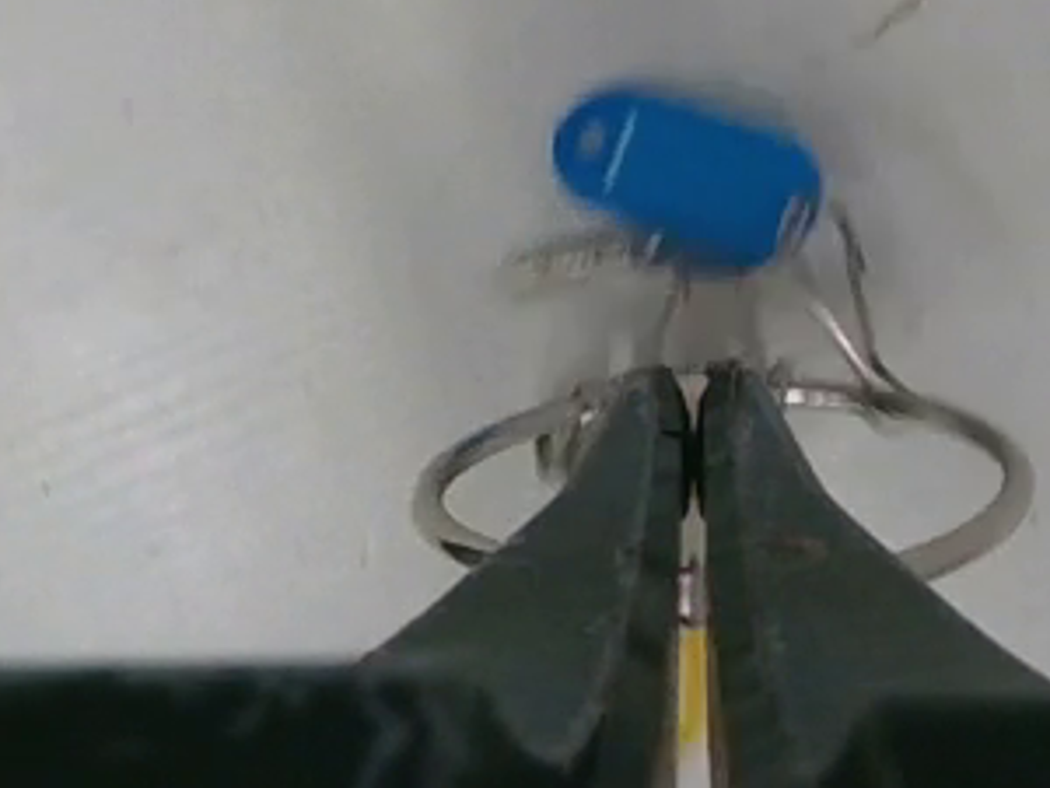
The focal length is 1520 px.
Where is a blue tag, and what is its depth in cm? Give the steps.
Location: (687, 176)
Endpoints: (559, 129), (812, 230)
Apparent size = √((812 − 559)² + (230 − 129)²) = 272 px
Real size ≈ 4.8 cm
Distance from the camera = focal length × real size / apparent size = 1520 × 4.8 / 272 = 26.8 cm
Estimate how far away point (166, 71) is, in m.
0.26
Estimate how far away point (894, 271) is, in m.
0.28
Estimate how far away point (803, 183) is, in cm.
26.8
